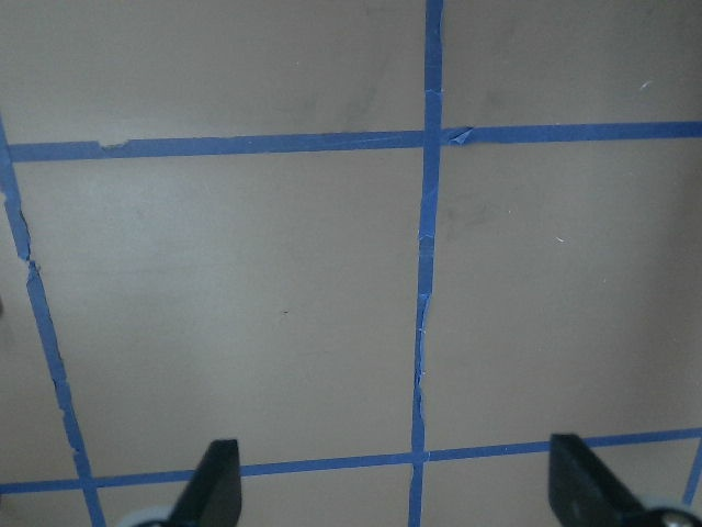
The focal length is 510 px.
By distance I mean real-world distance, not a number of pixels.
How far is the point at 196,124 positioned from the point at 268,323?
5.13 inches

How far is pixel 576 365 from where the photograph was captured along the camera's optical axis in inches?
14.46

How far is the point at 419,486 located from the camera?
1.305 feet

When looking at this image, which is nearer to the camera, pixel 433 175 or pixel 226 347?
pixel 433 175

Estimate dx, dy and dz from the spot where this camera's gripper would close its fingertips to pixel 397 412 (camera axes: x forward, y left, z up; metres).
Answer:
(0.209, -0.020, -0.049)

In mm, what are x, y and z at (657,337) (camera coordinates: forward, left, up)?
(365, -219, -52)

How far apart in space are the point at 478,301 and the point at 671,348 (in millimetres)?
155

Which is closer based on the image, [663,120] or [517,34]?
[517,34]

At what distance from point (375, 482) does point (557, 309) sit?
18.9cm

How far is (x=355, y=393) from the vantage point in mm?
360

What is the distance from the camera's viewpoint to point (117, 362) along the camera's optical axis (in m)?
0.334

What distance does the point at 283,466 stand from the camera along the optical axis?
0.378 m

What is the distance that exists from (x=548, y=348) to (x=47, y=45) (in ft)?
1.172

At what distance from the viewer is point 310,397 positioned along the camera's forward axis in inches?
14.08

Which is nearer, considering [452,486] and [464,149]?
[464,149]

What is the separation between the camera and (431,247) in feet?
1.061

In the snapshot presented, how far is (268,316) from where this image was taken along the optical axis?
13.04 inches

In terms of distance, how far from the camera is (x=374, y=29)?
274 millimetres

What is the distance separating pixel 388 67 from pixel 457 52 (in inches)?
1.54

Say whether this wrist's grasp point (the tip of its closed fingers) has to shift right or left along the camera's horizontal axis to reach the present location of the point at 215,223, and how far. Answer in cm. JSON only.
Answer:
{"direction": "left", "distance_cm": 9.4}

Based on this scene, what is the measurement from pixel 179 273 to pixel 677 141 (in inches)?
12.50

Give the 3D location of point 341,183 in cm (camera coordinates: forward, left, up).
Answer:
(30.3, 0.6, 4.9)

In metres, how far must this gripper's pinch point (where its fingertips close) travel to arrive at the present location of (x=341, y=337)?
0.183

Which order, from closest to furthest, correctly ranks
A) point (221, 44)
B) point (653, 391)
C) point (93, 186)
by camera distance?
point (221, 44)
point (93, 186)
point (653, 391)

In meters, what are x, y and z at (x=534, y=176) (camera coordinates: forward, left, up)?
(0.312, -0.112, 0.055)

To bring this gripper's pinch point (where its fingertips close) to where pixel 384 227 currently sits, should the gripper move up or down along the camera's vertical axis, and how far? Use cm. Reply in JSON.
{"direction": "up", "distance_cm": 8.1}

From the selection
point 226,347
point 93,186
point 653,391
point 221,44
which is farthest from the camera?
point 653,391
